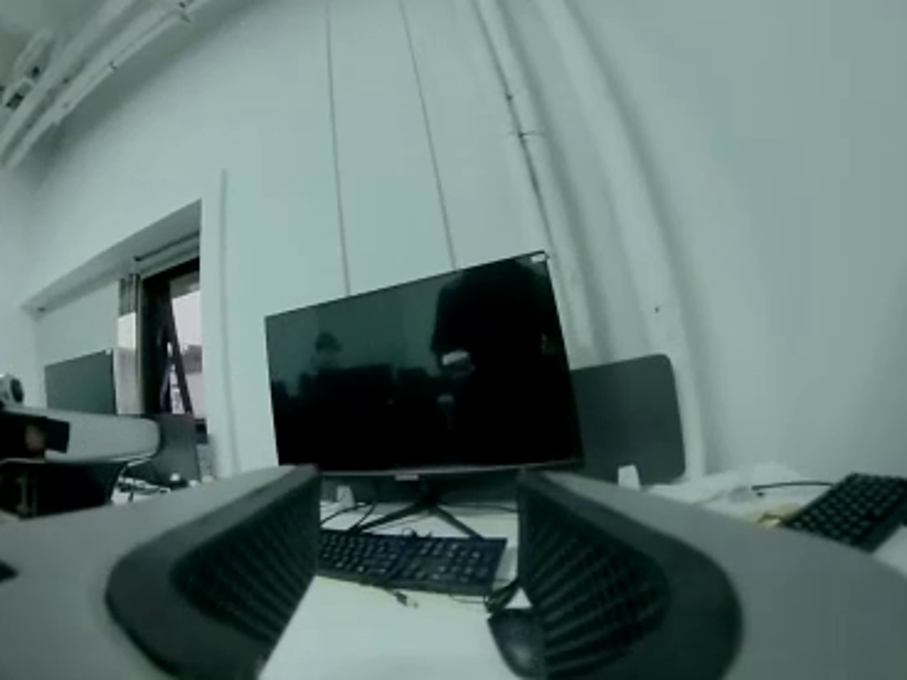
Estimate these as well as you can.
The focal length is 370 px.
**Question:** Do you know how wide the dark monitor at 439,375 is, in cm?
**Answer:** 35.0 centimeters

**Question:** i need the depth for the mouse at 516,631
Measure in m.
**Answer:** 0.301 meters

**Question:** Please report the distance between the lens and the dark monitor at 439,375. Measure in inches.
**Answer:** 25.7 inches

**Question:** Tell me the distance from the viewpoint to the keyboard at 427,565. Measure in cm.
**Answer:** 46.3 centimeters

